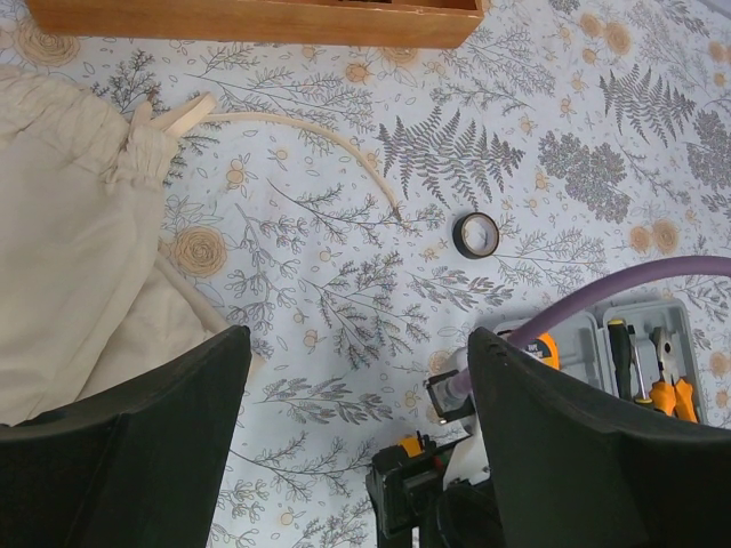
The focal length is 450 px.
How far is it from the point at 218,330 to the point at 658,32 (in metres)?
0.619

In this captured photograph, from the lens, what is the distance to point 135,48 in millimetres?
331

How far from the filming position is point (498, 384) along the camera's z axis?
0.381 ft

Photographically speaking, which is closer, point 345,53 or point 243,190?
point 243,190

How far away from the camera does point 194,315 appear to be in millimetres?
298

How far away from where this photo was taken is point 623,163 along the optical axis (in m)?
0.492

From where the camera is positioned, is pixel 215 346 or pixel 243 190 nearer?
pixel 215 346

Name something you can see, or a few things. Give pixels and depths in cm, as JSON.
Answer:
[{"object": "cloth bag", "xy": [80, 227], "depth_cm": 26.2}, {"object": "grey case", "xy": [679, 341], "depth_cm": 46.6}]

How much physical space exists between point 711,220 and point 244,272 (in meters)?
0.549

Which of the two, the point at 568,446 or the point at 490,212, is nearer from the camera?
the point at 568,446

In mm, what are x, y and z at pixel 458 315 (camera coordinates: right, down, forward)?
(81, 32, 398)

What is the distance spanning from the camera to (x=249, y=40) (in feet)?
1.186

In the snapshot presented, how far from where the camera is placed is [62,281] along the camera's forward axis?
260mm

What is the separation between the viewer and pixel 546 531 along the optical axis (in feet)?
0.281

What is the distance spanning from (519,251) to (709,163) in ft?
1.059

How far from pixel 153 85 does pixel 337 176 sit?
15.5cm

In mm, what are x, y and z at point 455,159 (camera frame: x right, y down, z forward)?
(82, -114, 417)

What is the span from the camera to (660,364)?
0.448m
